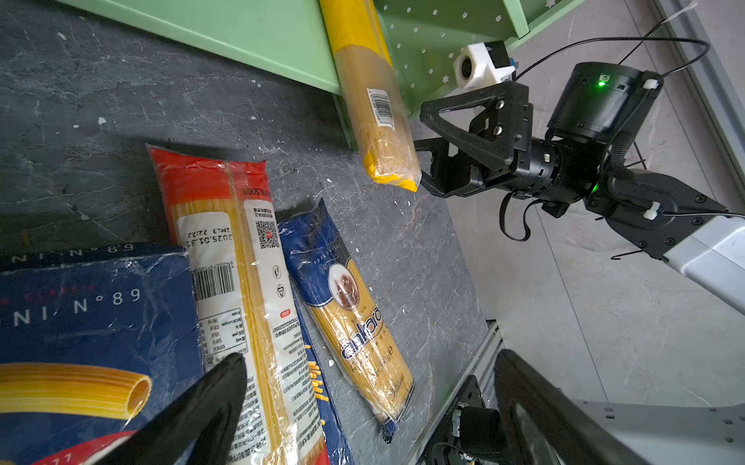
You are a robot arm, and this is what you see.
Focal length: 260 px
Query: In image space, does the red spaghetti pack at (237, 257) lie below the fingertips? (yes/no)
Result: No.
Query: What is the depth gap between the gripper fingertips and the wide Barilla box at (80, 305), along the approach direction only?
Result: 42 mm.
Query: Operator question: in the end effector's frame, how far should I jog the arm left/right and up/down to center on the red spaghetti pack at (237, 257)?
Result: Left by 100 mm, then down by 24 mm.
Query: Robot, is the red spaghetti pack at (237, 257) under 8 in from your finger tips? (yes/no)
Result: Yes.
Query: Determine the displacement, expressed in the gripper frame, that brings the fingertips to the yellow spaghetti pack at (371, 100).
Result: Right by 2 mm, then up by 73 mm, then forward by 198 mm.
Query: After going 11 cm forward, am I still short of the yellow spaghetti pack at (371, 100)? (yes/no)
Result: Yes.
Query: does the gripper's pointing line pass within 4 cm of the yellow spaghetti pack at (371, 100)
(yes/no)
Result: No.
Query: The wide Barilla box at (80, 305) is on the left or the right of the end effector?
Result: Left.
